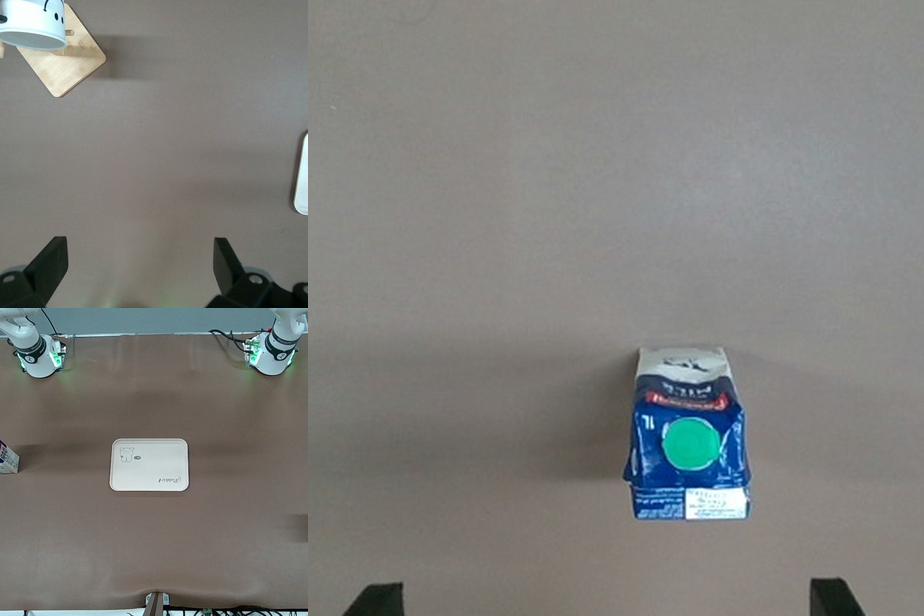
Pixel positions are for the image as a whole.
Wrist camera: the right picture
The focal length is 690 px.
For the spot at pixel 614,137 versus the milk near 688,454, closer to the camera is the milk near 688,454.
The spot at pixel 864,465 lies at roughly 0.616m from the camera.
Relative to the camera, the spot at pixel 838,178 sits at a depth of 0.598m.
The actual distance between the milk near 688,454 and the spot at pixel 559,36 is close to 0.381m.
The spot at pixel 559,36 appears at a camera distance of 0.598m.
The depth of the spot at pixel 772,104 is 0.595m.
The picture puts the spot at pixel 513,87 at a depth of 0.603m.
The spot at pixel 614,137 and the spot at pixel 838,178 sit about 0.198m from each other.
